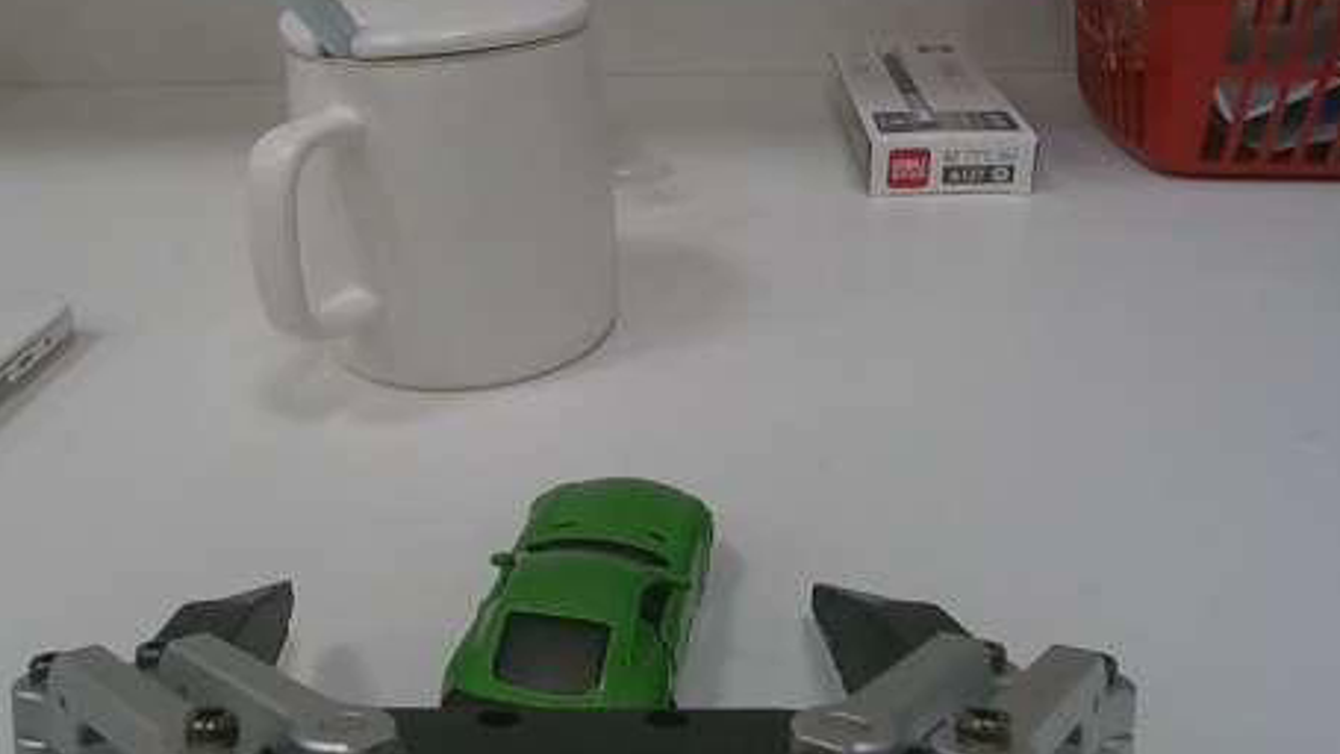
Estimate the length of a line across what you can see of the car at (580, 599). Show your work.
Physical size: about 3.6 cm
Edge pixels: (497, 579), (691, 626)
Size in pixels = sqrt((691 - 497)^2 + (626 - 579)^2) = 200 px
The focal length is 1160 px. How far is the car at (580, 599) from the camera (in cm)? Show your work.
Distance from the camera = focal length * physical size / size in pixels = 1160 * 3.6 / 200 = 20.9 cm
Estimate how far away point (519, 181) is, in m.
0.30
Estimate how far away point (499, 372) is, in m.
0.32
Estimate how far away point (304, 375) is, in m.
0.33
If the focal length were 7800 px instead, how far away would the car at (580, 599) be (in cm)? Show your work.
Distance from the camera = focal length * physical size / size in pixels = 7800 * 3.6 / 200 = 140.4 cm
